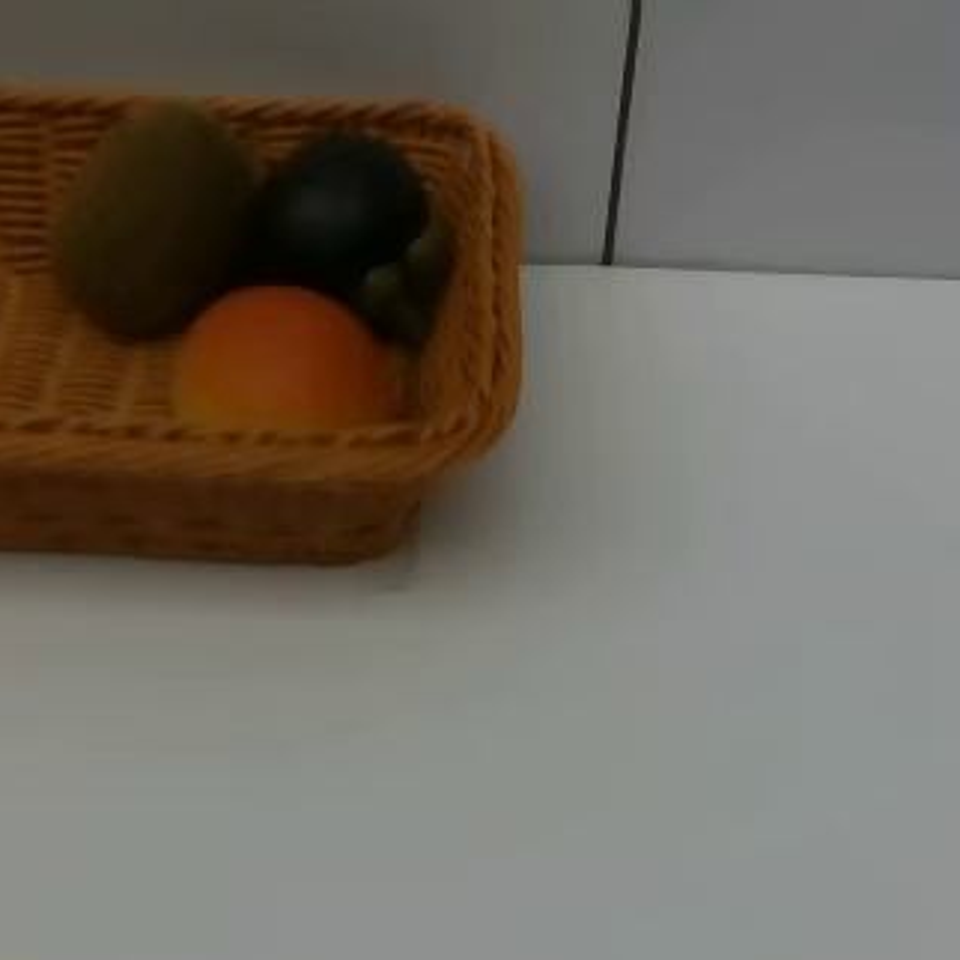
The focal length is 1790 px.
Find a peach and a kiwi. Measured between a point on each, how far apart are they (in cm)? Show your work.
Peach: pixel (278, 356), depth ≈ 56.4 cm
Kiwi: pixel (144, 237), depth ≈ 60.7 cm
Difference across the image ≈ 6.8 cm
Depth difference = 60.7 - 56.4 = 4.3 cm
Distance = √(difference across the image² + depth difference²) = √(6.8² + 4.3²) = 8.0 cm
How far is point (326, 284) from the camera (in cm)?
61.5
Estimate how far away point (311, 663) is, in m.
0.551
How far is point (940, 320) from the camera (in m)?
0.691
